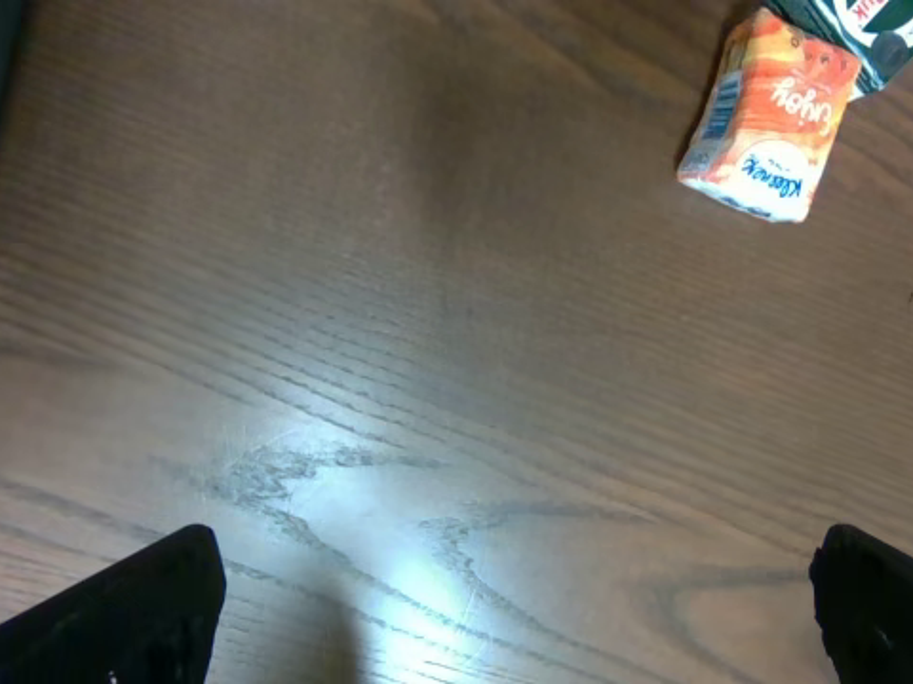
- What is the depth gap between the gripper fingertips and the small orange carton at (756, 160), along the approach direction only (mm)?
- Approx. 188 millimetres.
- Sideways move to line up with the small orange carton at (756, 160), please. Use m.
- 0.100 metres right.
